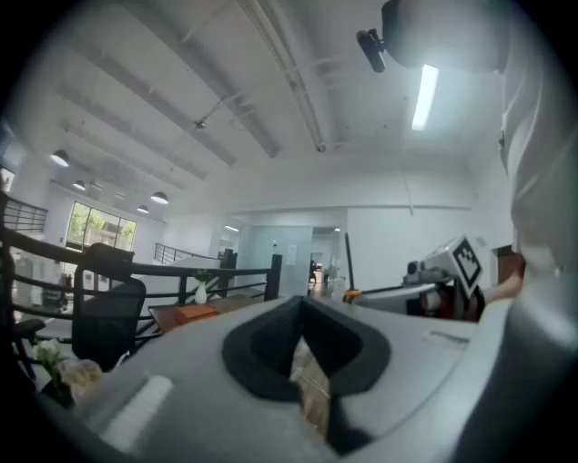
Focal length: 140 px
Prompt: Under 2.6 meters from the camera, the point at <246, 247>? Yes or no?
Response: No

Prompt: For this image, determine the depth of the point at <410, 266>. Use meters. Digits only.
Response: 0.162

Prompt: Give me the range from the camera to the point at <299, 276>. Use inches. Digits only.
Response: 174.5

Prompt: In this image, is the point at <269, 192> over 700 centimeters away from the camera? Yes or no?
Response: No

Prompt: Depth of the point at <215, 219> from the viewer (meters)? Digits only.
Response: 4.070

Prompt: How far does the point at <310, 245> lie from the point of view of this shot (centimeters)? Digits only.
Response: 452.0

